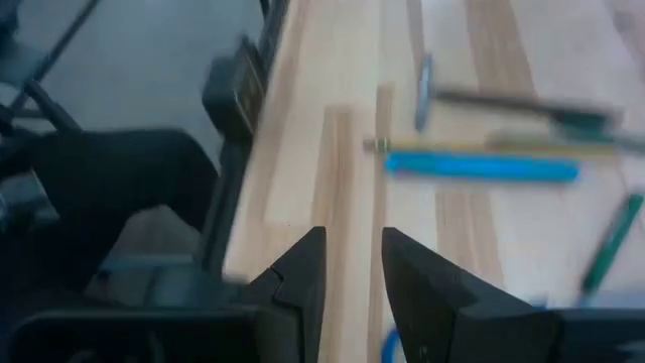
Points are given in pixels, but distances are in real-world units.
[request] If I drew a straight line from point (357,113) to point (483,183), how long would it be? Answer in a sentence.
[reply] The distance separating point (357,113) and point (483,183) is roughly 11.3 centimetres.
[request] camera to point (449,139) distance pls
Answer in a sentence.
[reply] Looking through the camera, point (449,139) is about 25.7 centimetres away.
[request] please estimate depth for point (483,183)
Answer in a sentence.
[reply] The distance from the camera to point (483,183) is 23.7 centimetres.
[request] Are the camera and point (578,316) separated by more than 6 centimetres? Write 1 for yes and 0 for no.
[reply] 0
